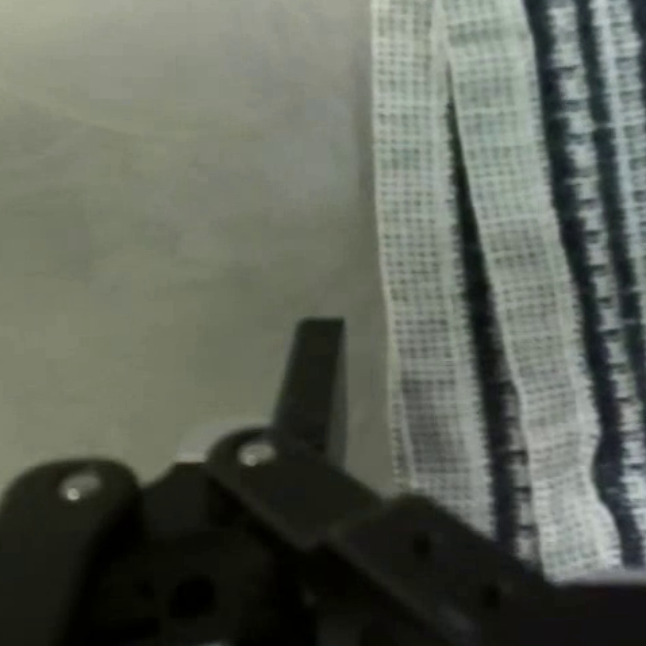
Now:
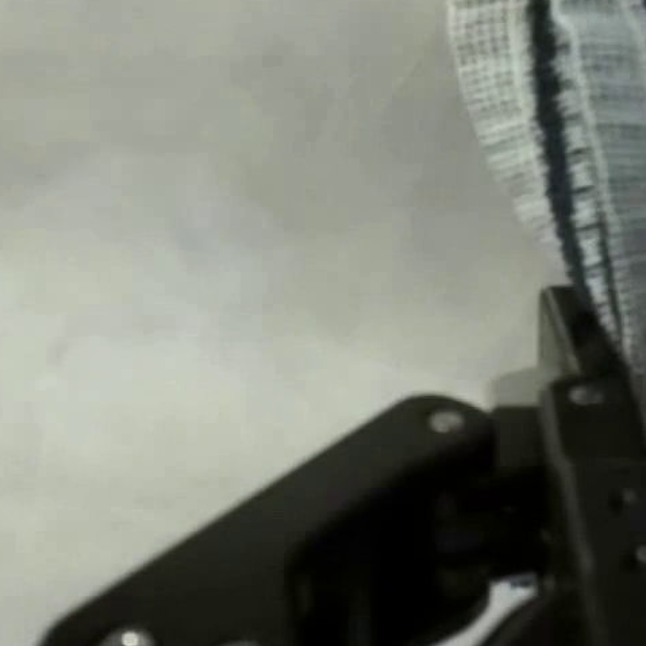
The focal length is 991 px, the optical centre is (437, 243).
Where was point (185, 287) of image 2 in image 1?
out of view
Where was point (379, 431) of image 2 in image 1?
on the gripper
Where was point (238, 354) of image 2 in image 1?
out of view
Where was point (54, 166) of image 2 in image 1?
out of view
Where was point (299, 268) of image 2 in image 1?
out of view
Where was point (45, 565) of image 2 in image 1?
out of view
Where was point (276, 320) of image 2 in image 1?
out of view
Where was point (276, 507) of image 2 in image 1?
on the gripper
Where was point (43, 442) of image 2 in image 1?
out of view
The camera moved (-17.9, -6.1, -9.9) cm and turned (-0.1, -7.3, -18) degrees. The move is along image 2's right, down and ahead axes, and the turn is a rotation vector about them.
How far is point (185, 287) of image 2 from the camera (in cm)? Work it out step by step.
Same point in image 1: out of view, so can't triangulate
Depth ≈ 28.9 cm
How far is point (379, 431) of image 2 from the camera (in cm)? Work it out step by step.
Same point in image 1: it moves with the camera, so can't triangulate
Depth ≈ 11.8 cm
